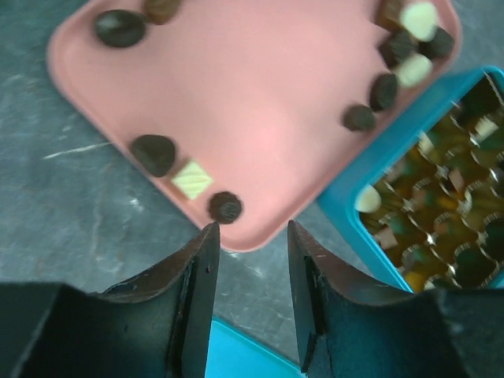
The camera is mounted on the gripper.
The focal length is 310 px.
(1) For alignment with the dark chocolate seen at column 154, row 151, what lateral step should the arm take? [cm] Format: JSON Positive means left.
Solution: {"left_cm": 7.2}
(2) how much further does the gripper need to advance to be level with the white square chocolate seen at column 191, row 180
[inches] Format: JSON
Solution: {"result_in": 3.1}
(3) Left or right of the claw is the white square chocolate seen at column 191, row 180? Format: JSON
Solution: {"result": "left"}
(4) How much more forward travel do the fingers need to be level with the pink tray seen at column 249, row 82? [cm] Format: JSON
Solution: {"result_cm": 15.1}
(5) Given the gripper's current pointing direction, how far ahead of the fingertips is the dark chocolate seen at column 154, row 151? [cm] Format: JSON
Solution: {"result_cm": 8.4}
